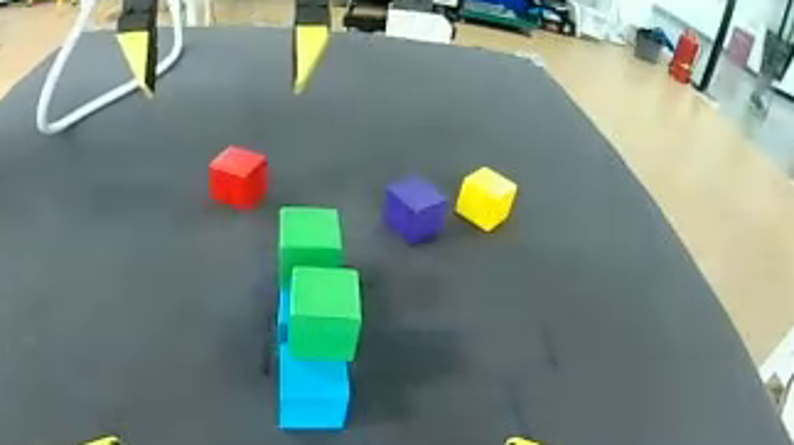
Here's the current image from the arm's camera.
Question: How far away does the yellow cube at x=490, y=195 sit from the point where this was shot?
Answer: About 0.352 meters

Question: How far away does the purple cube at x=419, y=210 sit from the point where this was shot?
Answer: About 0.329 meters

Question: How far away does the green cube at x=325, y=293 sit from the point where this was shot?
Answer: About 0.222 meters

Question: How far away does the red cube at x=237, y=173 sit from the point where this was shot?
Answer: About 0.341 meters

